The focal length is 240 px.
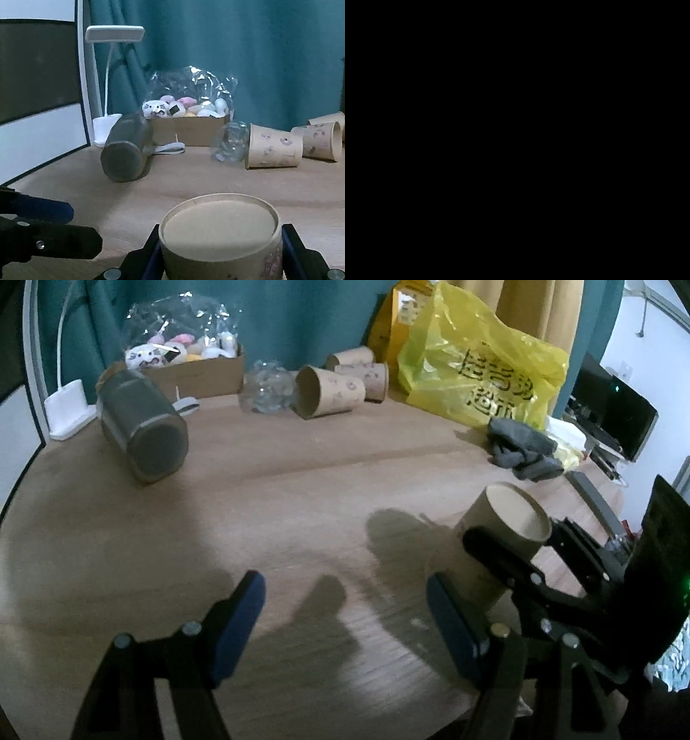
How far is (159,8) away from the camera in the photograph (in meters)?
0.587

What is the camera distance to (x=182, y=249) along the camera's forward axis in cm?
8.1

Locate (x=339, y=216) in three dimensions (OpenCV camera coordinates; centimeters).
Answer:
(16.9, 7.6, 19.0)

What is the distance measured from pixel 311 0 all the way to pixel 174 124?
0.435 meters

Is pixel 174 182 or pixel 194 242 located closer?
pixel 194 242

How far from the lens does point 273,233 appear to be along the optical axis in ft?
0.271

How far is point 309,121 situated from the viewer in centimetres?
44.2

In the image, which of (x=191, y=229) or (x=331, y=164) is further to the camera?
(x=331, y=164)

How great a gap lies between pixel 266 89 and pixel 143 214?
0.445 m

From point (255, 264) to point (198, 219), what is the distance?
36mm

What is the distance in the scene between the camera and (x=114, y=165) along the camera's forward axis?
36.1cm

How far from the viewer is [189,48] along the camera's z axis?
1.920 feet

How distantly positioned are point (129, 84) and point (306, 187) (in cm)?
54.5

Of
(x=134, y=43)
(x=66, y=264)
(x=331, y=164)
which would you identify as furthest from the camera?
(x=134, y=43)

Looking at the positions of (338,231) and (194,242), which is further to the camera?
(338,231)

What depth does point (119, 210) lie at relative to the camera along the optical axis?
0.287 m

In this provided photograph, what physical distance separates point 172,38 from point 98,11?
251mm

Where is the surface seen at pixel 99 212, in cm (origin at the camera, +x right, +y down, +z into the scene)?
(-9.6, 8.9, 28.5)

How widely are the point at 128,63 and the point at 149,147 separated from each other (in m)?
0.323

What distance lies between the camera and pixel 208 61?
22.96 inches

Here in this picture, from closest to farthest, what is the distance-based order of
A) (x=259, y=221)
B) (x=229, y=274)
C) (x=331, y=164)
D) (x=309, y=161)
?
(x=229, y=274) < (x=259, y=221) < (x=331, y=164) < (x=309, y=161)

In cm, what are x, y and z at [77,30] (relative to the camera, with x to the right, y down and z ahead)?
(-29.0, -32.0, 60.4)

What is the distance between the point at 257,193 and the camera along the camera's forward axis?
0.275m
